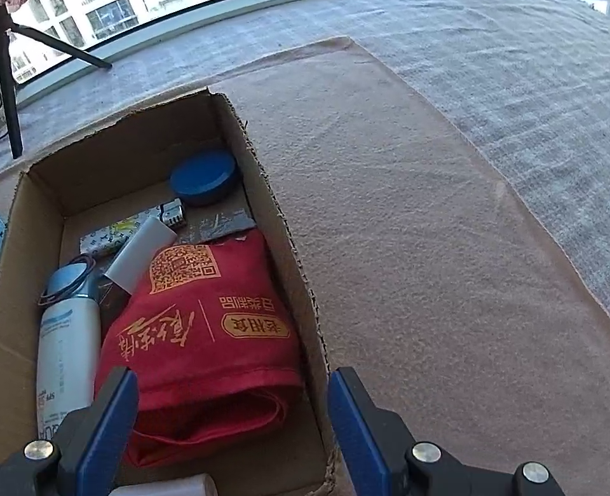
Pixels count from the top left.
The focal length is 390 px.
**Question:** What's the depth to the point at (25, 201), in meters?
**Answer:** Roughly 0.233 m.

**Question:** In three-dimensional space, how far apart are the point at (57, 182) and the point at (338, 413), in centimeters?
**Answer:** My estimate is 27.8 cm.

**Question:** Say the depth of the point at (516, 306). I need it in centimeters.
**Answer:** Roughly 21.3 cm.

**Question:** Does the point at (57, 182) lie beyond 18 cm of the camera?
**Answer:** Yes.

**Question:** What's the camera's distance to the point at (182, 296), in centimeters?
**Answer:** Approximately 17.3 cm.

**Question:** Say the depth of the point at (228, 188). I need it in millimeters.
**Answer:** 268 mm or so.

